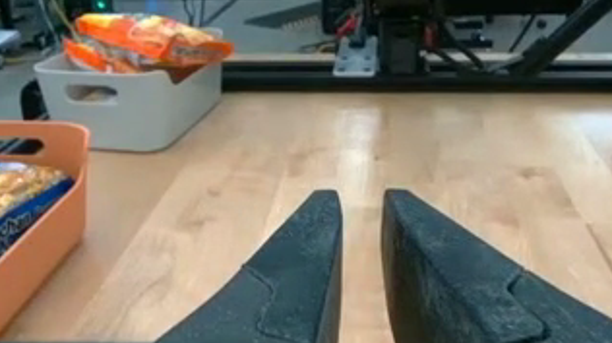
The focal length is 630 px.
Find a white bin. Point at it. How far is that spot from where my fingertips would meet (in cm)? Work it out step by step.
Where the fingertips would meet: pixel (362, 227), depth ≈ 11.0 cm
White bin: pixel (142, 111), depth ≈ 59.2 cm
Forward = object depth - fingertip depth = 59.2 - 11.0 = 48.2 cm
Right of the fingertips ≈ -16.3 cm
Down from the fingertips ≈ -2.5 cm
Straight-line distance = √(forward² + right² + down²) = √(48.2² + (-16.3)² + (-2.5)²) = 50.9 cm
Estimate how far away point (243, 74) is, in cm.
78.5
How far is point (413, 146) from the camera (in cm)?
60.0
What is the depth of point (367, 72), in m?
0.76
